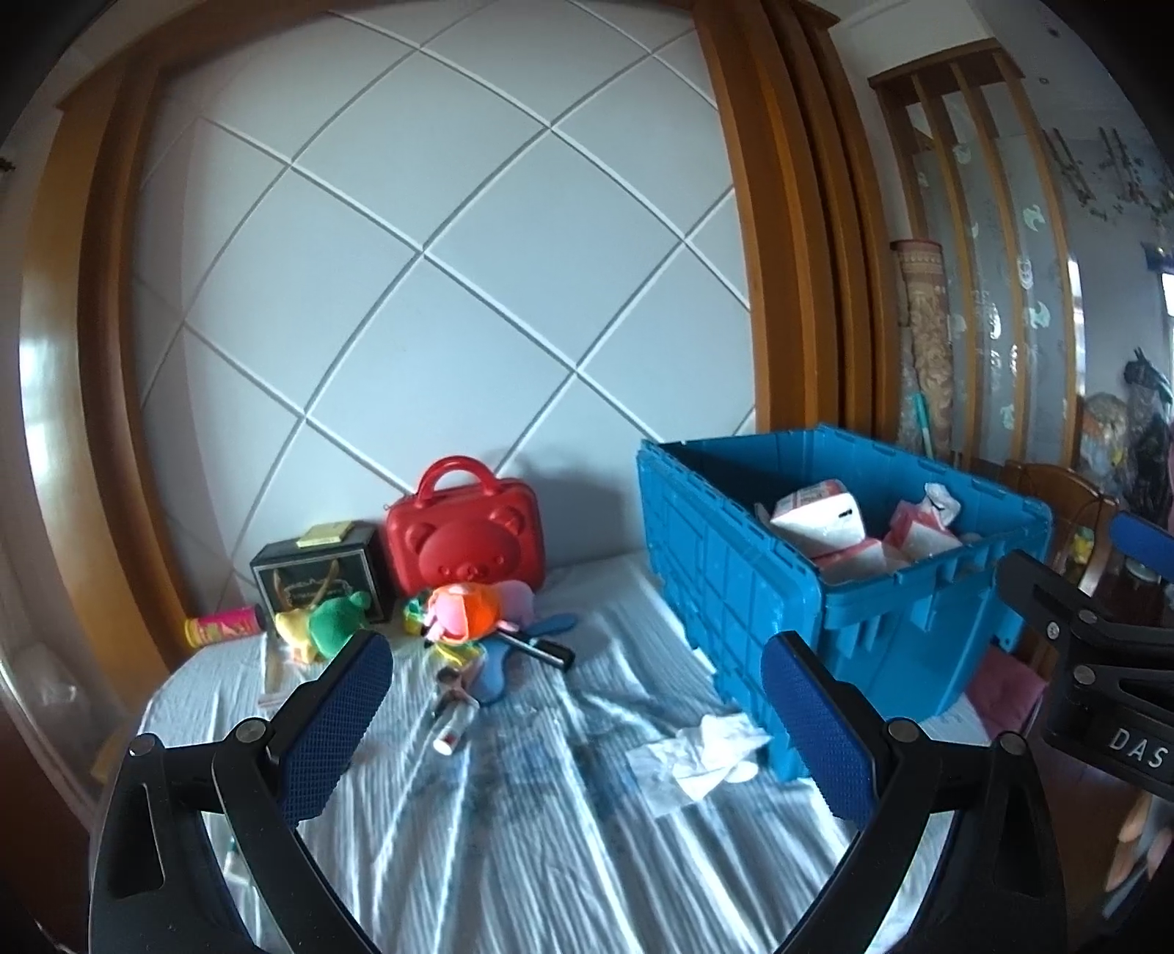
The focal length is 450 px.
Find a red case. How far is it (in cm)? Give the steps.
Location: (478, 531)
Edge pixels: (385, 527), (539, 521)
Span in the image = sqrt((539 - 385)^2 + (527 - 521)^2) = 154 px
Physical span ≈ 29.0 cm
Depth = focal length * physical span / span in the image = 450 * 29.0 / 154 = 84.7 cm
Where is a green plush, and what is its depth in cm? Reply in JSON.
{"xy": [340, 617], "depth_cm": 70.8}
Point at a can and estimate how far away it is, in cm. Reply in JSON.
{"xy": [234, 624], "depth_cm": 75.0}
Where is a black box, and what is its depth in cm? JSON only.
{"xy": [291, 571], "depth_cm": 75.6}
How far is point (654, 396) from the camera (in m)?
1.004
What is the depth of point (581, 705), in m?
0.594
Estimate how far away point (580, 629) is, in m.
0.780
